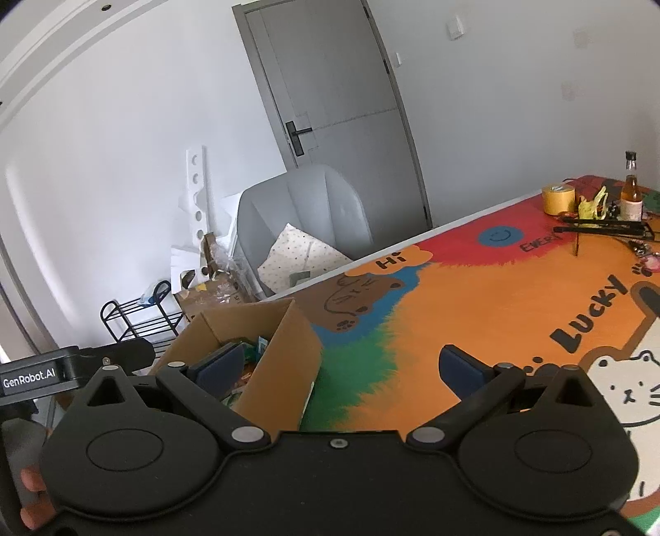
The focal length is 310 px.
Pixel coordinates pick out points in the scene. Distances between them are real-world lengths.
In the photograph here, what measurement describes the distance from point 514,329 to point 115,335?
2.381 m

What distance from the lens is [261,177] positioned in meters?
1.849

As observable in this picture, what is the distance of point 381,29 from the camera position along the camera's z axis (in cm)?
155.5

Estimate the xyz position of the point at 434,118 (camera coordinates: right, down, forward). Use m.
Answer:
(0.549, -0.885, 1.553)

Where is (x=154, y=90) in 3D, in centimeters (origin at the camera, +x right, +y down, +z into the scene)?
(-118.5, -116.4, 145.2)

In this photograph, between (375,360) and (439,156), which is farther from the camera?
(439,156)

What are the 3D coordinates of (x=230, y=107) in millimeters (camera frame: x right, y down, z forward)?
(-673, -1024, 1635)

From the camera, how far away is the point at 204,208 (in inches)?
69.28

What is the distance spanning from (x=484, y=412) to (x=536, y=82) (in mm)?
1196

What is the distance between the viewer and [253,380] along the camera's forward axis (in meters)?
0.242

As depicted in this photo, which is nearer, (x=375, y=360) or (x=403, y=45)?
(x=375, y=360)

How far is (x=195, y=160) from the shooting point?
66.17 inches

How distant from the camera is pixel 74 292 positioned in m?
1.762

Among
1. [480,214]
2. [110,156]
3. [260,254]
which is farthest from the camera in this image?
[110,156]

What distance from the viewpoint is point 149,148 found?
159.1cm

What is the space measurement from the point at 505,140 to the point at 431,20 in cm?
72.1

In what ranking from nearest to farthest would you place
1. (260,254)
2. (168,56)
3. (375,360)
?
(375,360)
(260,254)
(168,56)

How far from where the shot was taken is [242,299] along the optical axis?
179.3 cm

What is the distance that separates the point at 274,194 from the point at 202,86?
1.126 metres

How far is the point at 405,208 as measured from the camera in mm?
2156

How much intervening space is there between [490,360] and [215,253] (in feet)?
5.627

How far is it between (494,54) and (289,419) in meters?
1.345

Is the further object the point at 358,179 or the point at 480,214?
the point at 358,179
